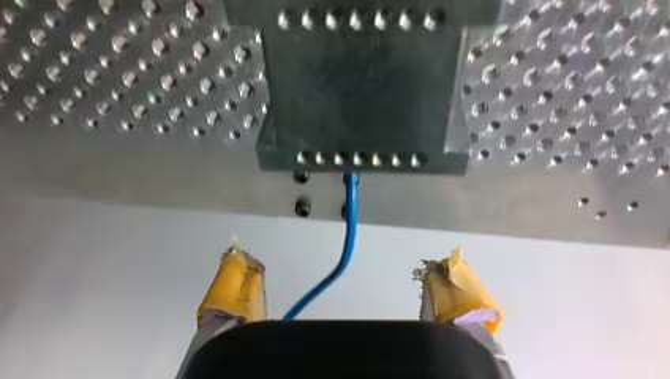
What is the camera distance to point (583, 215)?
0.296 meters

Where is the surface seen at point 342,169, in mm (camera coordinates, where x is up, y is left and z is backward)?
(7, -1, -104)

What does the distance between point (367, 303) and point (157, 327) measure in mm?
207

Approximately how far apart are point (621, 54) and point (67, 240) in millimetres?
375

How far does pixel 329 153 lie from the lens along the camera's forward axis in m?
0.101

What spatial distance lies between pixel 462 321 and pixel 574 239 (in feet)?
0.776

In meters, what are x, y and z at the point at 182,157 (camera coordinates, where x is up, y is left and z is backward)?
(0.027, 0.092, -0.285)

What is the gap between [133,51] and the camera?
9.32 inches

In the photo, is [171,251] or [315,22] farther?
[171,251]

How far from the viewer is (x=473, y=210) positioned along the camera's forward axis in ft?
0.986

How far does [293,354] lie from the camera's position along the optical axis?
3.05 inches

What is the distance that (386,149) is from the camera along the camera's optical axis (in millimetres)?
99

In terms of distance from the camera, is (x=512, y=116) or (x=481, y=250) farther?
(x=481, y=250)

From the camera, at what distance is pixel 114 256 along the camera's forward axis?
1.231 feet

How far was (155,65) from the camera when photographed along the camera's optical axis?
241 millimetres

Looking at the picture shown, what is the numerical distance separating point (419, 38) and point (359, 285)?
12.44 inches

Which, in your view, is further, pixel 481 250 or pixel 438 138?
pixel 481 250

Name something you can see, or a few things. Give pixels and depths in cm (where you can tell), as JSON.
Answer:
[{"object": "table", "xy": [119, 71], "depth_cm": 24.6}, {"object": "dark fixture", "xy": [359, 87], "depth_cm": 8.9}, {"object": "blue cable", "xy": [350, 220]}]
